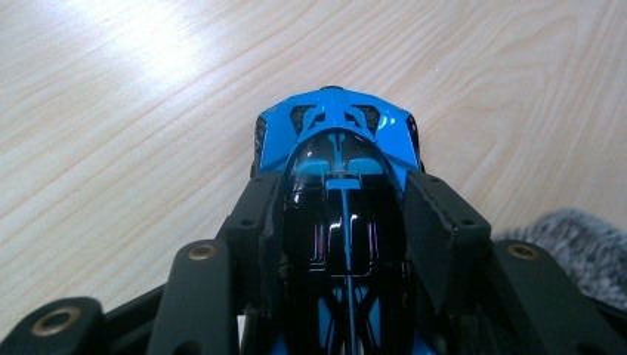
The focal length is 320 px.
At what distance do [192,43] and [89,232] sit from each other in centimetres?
11.9

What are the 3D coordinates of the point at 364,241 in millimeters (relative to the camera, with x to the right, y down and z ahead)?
(14, 17, 86)

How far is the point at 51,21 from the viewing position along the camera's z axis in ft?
0.64

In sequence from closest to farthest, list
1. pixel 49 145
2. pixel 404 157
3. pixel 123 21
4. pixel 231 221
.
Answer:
pixel 231 221, pixel 404 157, pixel 49 145, pixel 123 21

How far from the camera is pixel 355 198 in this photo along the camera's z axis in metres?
0.09

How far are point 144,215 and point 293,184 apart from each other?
0.255 feet

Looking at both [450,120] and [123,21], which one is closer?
[450,120]

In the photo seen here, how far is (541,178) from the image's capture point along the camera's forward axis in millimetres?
150

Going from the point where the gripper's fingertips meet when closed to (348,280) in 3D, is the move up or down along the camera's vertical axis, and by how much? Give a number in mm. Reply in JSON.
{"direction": "down", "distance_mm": 20}

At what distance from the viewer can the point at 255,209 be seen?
74 millimetres

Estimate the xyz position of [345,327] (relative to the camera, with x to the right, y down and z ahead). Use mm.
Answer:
(8, 37, 77)

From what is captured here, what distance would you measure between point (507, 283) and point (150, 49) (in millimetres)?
205

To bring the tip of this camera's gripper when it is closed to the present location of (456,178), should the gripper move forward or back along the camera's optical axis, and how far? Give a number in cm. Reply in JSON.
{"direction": "forward", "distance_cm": 3.6}

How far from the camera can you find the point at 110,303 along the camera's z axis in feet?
0.39

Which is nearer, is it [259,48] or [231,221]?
[231,221]

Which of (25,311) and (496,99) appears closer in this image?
(25,311)

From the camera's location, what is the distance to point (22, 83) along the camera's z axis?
17.0cm

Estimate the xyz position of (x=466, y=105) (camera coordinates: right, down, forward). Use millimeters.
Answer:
(83, -38, 171)

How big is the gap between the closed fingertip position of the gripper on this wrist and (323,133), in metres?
0.02

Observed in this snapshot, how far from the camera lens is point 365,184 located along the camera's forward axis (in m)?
0.10

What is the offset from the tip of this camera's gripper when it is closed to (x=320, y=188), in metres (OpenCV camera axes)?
(-0.008, -0.003, -0.019)

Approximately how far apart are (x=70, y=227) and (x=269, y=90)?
11.1 cm

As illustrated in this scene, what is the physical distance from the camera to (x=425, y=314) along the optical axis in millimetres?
81

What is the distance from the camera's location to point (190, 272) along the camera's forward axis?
6.0 cm

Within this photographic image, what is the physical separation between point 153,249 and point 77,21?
16.2 centimetres

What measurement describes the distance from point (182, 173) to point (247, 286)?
0.301 feet

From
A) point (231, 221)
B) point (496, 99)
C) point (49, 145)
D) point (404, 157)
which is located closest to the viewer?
point (231, 221)
